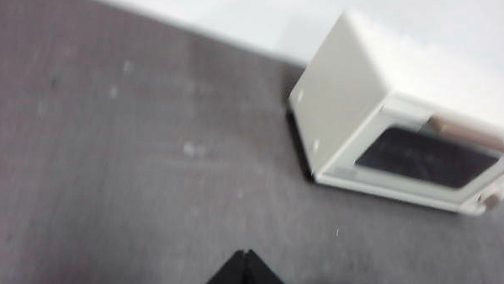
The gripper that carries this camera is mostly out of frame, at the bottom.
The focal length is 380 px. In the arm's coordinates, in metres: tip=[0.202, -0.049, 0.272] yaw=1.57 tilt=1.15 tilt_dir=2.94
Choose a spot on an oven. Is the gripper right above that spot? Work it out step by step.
Oven: pixel (398, 126)
Going straight down, the gripper lands: below the picture
Gap right in the picture ~ 0.263 m
Gap up in the picture ~ 0.332 m
Picture right, in the arm's axes = (cos(yaw), sin(yaw)) = (cos(1.57), sin(1.57)) = (0.001, 1.000)
Picture up, in the arm's axes = (-sin(yaw), cos(yaw)) = (-1.000, 0.001)
Move = gap right * picture right + gap up * picture up = 0.263 * (0.001, 1.000) + 0.332 * (-1.000, 0.001) = (-0.332, 0.263) m
Target = tip + move = (0.202, -0.049) + (-0.332, 0.263) = (-0.130, 0.214) m
Length of the move = sqrt((-0.332)**2 + 0.263**2) = 0.424 m
Lined up (within 0.02 m)? 0.424 >= 0.02, so no
